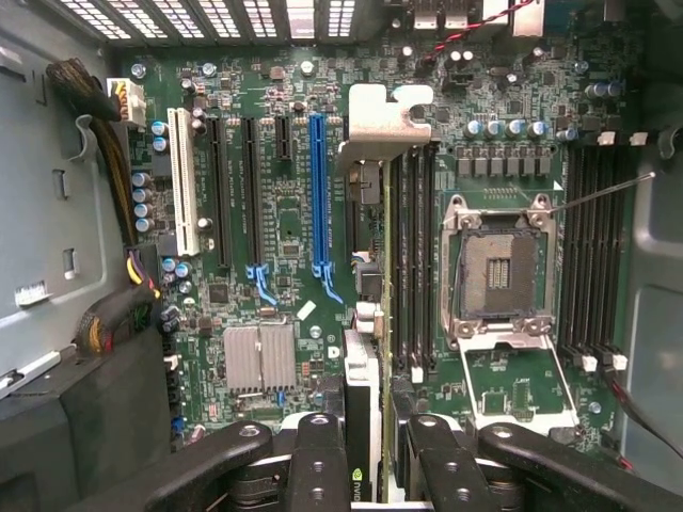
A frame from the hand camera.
depth excess of the surface at (170, 59) over the surface at (154, 19)	3.7 cm
the surface at (138, 445) or the surface at (560, 33) nearer camera	the surface at (138, 445)
range to the surface at (303, 321)	27.5 cm
the surface at (508, 223) camera depth	27.1 cm
the surface at (112, 252) camera range	24.5 cm
